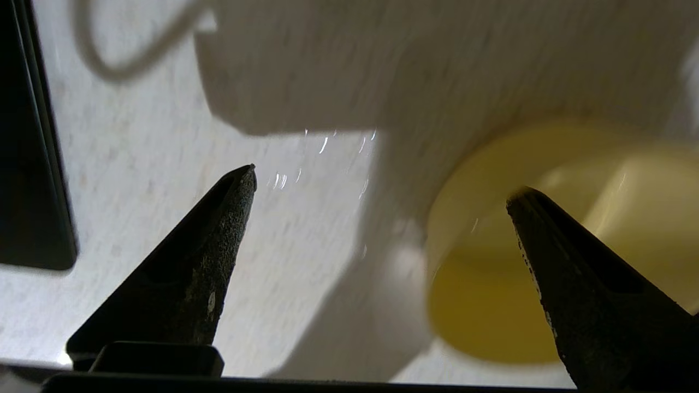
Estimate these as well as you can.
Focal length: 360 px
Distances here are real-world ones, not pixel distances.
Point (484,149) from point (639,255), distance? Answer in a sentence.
The 3D distance between point (484,149) and point (639,255) comes to 93mm.

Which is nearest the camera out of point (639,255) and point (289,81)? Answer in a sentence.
Point (639,255) and point (289,81) differ in depth, and the closer of them is point (289,81).

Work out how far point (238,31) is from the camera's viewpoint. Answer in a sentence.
The camera is separated from point (238,31) by 131mm.

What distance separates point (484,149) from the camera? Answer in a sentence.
Point (484,149) sits 158mm from the camera.

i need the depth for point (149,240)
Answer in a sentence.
Point (149,240) is at a depth of 186mm.

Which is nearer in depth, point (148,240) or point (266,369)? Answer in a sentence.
Looking at point (148,240) and point (266,369), the camera sits closer to point (148,240).

